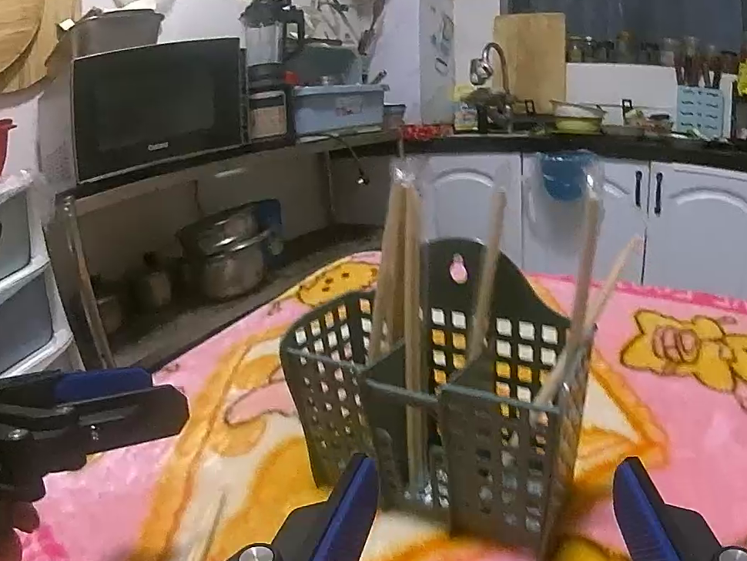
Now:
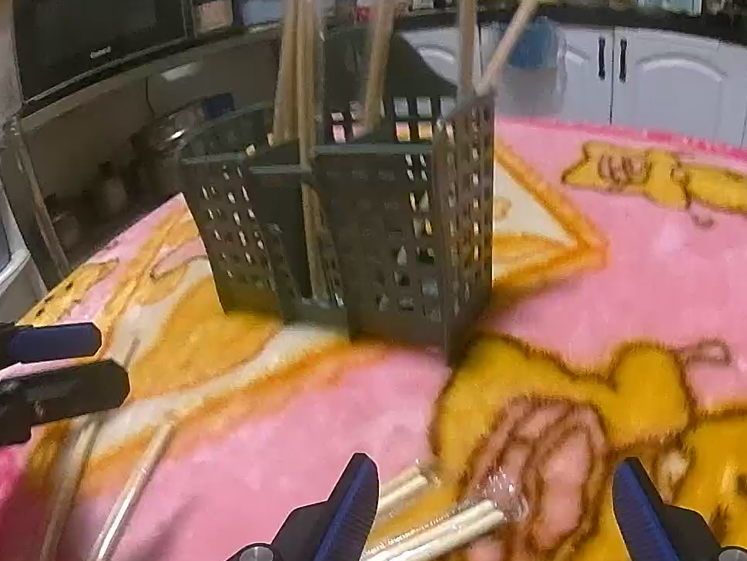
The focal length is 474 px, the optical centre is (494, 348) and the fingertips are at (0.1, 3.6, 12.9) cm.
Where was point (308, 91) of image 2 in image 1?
[414, 295]
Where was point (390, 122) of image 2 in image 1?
[493, 340]
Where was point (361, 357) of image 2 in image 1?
[462, 553]
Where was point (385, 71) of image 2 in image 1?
[492, 295]
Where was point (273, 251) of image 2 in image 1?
[381, 451]
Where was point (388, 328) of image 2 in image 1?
[487, 530]
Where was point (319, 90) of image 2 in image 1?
[423, 294]
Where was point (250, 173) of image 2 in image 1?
[366, 385]
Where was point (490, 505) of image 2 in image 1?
out of view
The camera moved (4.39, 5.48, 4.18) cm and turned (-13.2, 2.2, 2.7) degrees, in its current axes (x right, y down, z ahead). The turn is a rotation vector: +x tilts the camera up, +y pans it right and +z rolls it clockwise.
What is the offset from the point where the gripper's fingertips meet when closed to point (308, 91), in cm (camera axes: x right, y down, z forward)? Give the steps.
Same point in image 1: (414, 295)
Lens distortion: too large to triangulate
Depth ≈ 22.3 cm
Right of the camera ≈ -10.5 cm
Down from the camera ≈ -14.5 cm
Offset = (right, down, depth) − fingertips = (-10.5, -14.5, 22.3) − (0.1, 3.6, 12.9) = (-10.6, -18.1, 9.4) cm
Between the fingers? no
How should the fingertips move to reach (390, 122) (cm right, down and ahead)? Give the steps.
Same point in image 1: (493, 340)
Lens distortion: too large to triangulate
Depth ≈ 23.6 cm
Right of the camera ≈ -5.7 cm
Down from the camera ≈ -12.5 cm
Offset = (right, down, depth) − fingertips = (-5.7, -12.5, 23.6) − (0.1, 3.6, 12.9) = (-5.8, -16.1, 10.7) cm
Between the fingers? no
